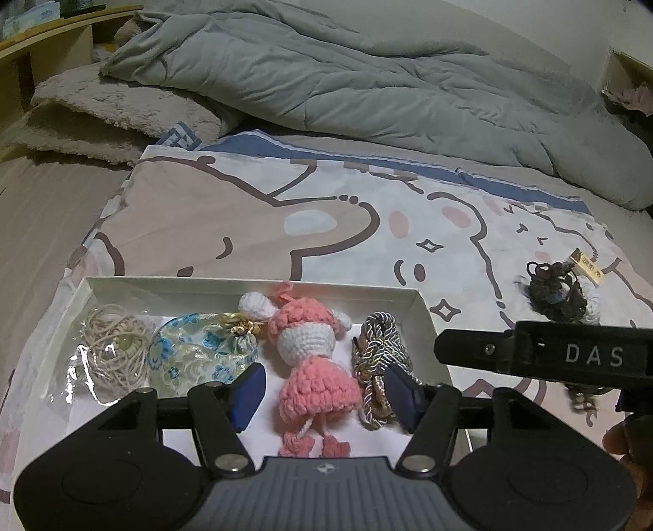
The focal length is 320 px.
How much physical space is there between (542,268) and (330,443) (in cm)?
33.8

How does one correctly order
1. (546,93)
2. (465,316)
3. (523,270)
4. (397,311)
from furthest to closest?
(546,93) > (523,270) > (465,316) > (397,311)

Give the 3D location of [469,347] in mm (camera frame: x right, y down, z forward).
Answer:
(58, 32, 117)

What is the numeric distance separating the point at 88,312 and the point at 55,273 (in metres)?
0.154

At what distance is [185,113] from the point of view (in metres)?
0.480

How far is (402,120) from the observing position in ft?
1.965

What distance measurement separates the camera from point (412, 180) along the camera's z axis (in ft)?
1.546

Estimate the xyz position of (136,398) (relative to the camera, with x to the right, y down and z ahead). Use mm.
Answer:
(-60, 40, 80)

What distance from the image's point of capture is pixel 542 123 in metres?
0.663

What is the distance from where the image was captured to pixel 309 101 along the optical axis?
55.4 centimetres

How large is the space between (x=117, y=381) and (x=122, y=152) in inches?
16.73

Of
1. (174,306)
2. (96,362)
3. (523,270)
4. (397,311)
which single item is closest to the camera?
(96,362)

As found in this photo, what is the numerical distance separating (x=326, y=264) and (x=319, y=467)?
0.291 metres

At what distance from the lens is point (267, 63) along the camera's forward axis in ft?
1.642

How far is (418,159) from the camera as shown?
58.2 centimetres

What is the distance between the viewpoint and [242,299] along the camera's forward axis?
0.799 ft

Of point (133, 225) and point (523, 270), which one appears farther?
point (523, 270)

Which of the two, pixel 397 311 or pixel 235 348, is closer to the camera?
pixel 235 348

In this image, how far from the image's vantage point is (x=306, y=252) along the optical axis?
0.353 meters

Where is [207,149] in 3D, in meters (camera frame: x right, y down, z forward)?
(-0.176, -0.176, 0.432)

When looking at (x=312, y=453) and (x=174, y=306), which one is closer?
(x=312, y=453)

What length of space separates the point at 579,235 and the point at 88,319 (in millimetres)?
759

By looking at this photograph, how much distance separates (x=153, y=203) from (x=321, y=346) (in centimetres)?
28.4
